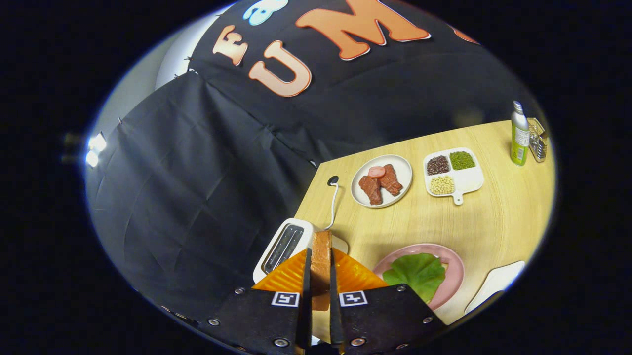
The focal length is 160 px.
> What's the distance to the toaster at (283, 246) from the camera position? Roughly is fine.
Roughly 32 cm from the viewpoint.
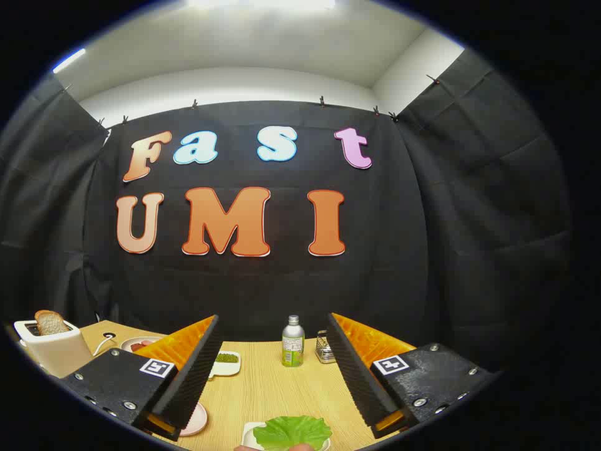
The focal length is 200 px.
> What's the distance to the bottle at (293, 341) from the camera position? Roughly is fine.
Roughly 44 cm from the viewpoint.
